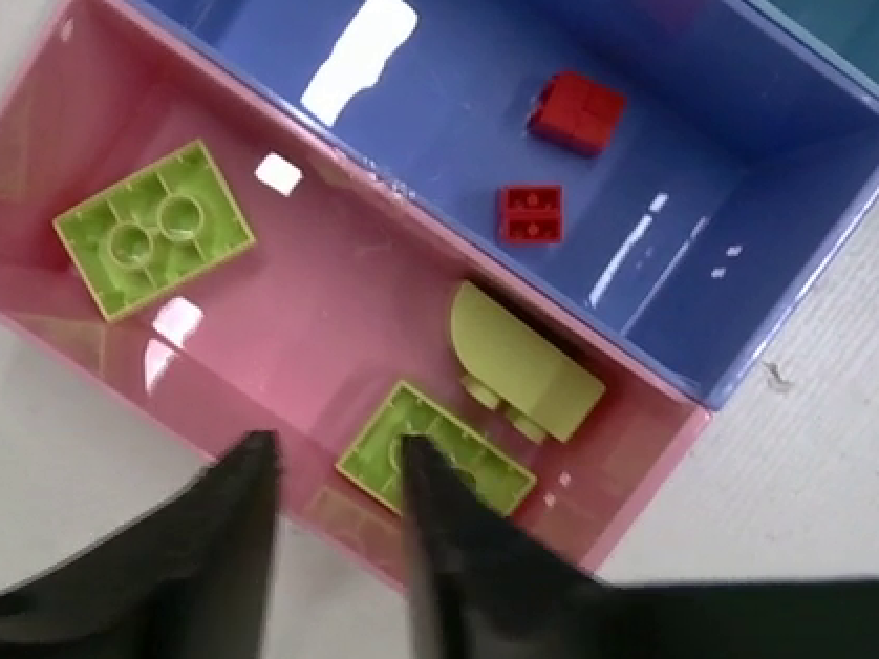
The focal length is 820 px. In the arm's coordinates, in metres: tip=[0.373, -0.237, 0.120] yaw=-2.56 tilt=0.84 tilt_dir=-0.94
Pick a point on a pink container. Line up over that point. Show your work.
Pink container: pixel (290, 338)
Where the gripper would land: (362, 395)
Error right in the image ≈ -0.022 m
Error up in the image ≈ 0.017 m
Image right, in the arm's axes = (cos(yaw), sin(yaw)) = (cos(-2.56), sin(-2.56)) = (-0.836, -0.549)
Image up, in the arm's axes = (-sin(yaw), cos(yaw)) = (0.549, -0.836)
Move = error right × image right + error up × image up = -0.022 × (-0.836, -0.549) + 0.017 × (0.549, -0.836) = (0.028, -0.002) m
Target = tip + move = (0.373, -0.237) + (0.028, -0.002) = (0.401, -0.239) m
Length of the move = √(0.028² + (-0.002)²) = 0.028 m
Lined up to begin with (within 0.02 m)? 0.028 ≥ 0.02, so no
